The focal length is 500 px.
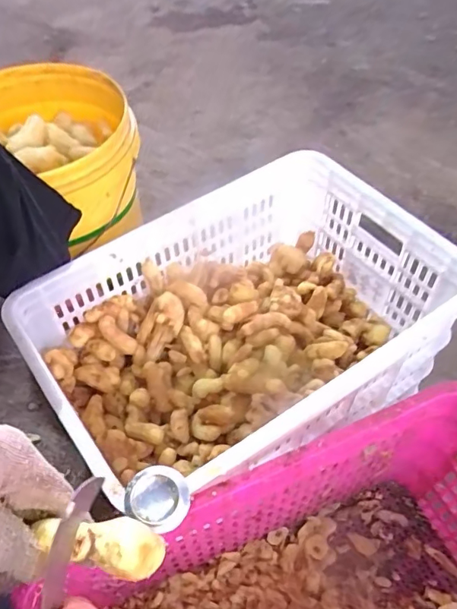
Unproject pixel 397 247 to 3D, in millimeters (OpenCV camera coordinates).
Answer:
(236, -76, 727)

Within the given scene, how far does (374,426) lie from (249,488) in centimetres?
15.3

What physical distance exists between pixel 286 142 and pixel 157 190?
33.4cm

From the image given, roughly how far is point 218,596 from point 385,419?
1.040ft

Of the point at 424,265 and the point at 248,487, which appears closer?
the point at 248,487

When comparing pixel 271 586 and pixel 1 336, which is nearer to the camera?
pixel 271 586

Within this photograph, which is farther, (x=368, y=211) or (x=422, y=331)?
(x=368, y=211)

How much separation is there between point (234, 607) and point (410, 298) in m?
0.497

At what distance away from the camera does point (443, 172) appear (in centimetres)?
117.0

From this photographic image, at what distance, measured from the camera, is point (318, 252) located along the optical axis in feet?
2.852

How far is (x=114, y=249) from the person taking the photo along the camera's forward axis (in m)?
0.674

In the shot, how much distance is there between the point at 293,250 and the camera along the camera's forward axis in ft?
2.791

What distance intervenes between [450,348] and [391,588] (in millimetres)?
437

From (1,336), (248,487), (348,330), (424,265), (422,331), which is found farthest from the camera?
(1,336)

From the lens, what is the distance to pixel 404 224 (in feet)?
2.253

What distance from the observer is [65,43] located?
4.917 feet

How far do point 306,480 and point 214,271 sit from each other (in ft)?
1.182

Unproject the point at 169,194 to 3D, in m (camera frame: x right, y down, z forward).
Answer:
(-0.138, -0.245, 1.186)

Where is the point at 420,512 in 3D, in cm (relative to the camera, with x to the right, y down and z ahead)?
(27.7, 30.2, 69.4)

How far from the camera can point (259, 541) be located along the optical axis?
0.656 meters

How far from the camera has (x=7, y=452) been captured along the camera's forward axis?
0.295 m

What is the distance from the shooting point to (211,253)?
0.806 m

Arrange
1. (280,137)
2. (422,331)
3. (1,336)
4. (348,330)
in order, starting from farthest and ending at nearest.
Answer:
(280,137) > (1,336) > (348,330) > (422,331)
